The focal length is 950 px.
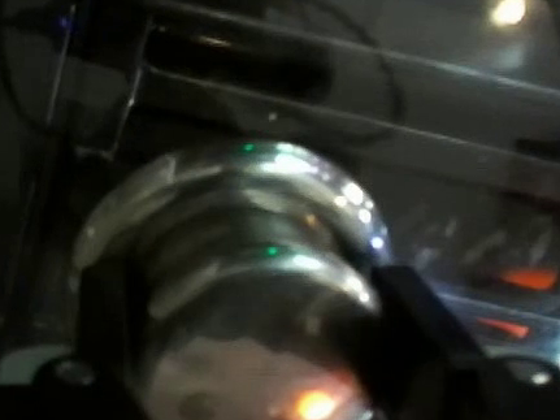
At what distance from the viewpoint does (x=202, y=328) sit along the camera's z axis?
0.496 feet

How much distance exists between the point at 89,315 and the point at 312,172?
0.053 m

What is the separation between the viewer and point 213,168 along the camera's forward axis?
17.1 cm

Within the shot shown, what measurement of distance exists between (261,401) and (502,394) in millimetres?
43

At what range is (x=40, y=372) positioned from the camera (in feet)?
0.397

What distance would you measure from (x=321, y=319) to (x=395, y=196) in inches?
2.18

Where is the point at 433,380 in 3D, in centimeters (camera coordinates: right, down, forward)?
(2.1, 2.5, 14.7)

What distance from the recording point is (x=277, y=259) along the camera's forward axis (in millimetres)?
152

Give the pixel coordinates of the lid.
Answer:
(229,100)

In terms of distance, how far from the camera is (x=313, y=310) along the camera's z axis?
0.155 metres

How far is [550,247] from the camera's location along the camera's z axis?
0.214 meters

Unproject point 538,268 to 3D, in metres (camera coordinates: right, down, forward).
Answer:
(0.052, 0.012, 0.215)

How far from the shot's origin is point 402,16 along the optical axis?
0.631 feet

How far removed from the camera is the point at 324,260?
0.157 metres
